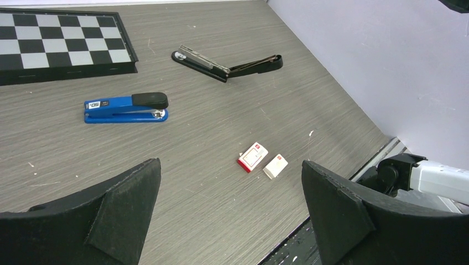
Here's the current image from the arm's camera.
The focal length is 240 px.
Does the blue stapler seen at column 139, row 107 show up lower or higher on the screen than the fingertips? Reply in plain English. In the camera image, the blue stapler seen at column 139, row 107 appears higher than the fingertips.
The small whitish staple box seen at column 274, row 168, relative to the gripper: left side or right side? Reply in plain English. In the photo, the small whitish staple box seen at column 274, row 168 is found to the right of the gripper.
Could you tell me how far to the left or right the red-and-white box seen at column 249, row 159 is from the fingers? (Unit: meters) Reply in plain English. Relative to the jaws, the side-to-side position of the red-and-white box seen at column 249, row 159 is 0.035 meters to the right.
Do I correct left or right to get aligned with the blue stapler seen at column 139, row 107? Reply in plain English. For alignment with the blue stapler seen at column 139, row 107, the direction of travel is left.
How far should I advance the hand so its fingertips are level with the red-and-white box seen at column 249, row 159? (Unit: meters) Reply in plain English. Only counting the approach direction, the red-and-white box seen at column 249, row 159 is forward of the fingertip plane by 0.204 meters.
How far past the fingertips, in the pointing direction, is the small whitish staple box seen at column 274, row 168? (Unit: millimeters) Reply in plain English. Along the tool axis, the small whitish staple box seen at column 274, row 168 sits beyond the tool tip by 196 millimeters.
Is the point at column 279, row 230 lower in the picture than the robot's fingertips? Yep.
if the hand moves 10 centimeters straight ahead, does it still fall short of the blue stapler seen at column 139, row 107 Yep
